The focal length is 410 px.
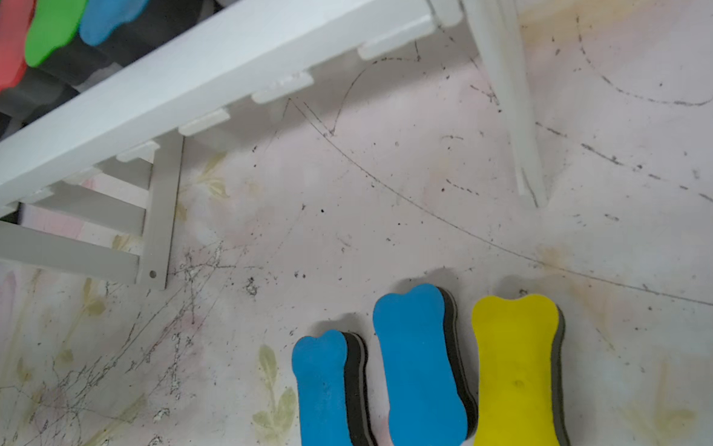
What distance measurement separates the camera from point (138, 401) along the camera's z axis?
0.31 meters

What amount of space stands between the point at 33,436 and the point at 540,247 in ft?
1.47

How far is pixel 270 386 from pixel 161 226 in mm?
162

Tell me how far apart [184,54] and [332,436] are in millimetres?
166

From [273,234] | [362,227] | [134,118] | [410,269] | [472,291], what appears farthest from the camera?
[273,234]

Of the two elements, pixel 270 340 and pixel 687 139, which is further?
pixel 270 340

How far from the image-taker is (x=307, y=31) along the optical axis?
9.7 centimetres

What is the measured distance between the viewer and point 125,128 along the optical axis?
132mm

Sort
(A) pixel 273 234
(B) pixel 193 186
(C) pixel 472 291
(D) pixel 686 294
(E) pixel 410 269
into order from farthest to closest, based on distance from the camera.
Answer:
(B) pixel 193 186, (A) pixel 273 234, (E) pixel 410 269, (C) pixel 472 291, (D) pixel 686 294

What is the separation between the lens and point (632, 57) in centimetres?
19.2

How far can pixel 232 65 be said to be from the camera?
0.357 ft

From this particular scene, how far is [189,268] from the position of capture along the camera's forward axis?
1.064 feet

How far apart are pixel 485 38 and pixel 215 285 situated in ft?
0.85

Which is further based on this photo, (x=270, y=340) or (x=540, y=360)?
(x=270, y=340)

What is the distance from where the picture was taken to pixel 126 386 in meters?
0.33

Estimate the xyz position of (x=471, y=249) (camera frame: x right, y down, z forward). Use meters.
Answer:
(0.061, 0.013, 0.208)

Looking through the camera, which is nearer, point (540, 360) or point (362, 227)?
point (540, 360)

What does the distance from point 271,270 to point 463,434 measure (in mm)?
161

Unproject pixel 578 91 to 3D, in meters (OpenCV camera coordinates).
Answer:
(0.113, -0.062, 0.202)

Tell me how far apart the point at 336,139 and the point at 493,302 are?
15.4 centimetres

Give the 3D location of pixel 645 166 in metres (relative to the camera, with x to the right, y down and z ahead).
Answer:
(0.132, -0.024, 0.175)

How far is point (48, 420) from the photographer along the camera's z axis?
37.0cm

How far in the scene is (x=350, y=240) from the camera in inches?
9.87
